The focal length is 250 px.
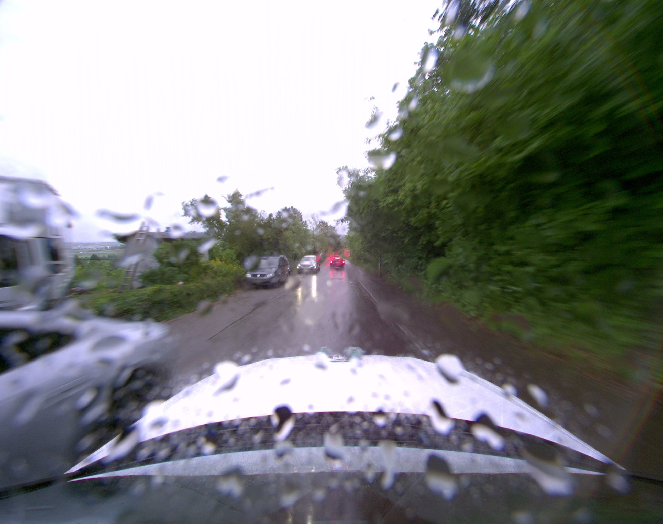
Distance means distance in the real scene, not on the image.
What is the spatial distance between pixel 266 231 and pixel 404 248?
34.7 ft

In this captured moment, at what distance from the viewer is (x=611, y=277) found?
319 centimetres

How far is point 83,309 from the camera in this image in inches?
75.3

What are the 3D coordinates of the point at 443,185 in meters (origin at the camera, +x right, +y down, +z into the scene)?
(2.25, -1.55, 5.18)

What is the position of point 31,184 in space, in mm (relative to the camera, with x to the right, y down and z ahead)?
(-6539, -1612, 5327)

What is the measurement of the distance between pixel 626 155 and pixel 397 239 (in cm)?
744

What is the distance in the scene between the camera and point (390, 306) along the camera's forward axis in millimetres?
7009

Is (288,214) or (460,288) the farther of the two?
(288,214)

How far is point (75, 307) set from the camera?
6.13ft

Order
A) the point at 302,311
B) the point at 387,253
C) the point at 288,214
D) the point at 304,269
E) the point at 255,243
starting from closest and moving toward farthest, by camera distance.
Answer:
the point at 302,311, the point at 387,253, the point at 255,243, the point at 304,269, the point at 288,214

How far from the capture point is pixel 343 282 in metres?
16.3

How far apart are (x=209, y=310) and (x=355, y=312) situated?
14.0ft

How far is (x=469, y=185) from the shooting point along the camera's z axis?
5.71m

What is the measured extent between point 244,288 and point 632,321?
1327 centimetres

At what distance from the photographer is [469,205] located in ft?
15.5

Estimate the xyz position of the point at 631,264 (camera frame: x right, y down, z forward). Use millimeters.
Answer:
(3633, 49, 3053)

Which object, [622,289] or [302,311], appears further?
[302,311]

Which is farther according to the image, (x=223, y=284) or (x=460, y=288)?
(x=223, y=284)

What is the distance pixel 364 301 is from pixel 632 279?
21.2ft

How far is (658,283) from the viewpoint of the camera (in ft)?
8.35

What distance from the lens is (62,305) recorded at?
1827mm

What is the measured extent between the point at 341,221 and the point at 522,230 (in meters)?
7.48

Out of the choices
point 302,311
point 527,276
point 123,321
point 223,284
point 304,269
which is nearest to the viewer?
point 123,321
